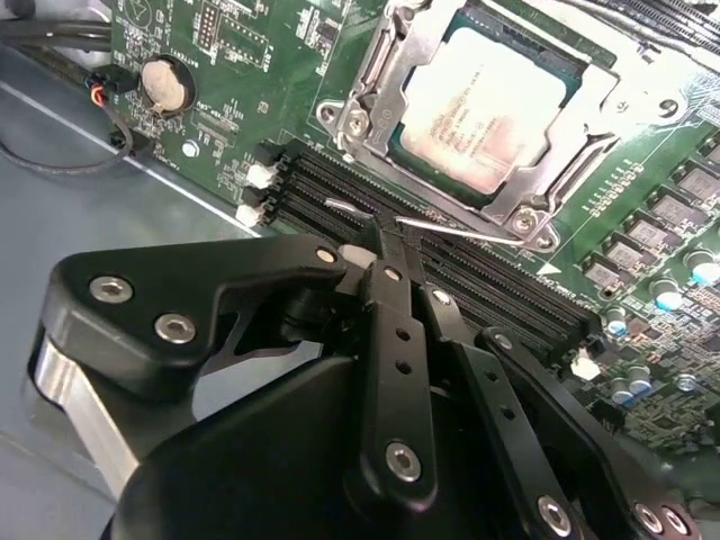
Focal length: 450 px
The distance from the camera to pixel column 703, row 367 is one hundred seventy-three millimetres.
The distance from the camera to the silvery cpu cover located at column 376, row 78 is one hundred forty-eight millimetres.
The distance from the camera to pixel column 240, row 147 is one hundred eighty-nine millimetres.
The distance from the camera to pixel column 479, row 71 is one hundred thirty-five millimetres.
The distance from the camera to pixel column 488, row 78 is one hundred thirty-five millimetres.
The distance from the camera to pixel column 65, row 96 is two hundred fifteen millimetres.
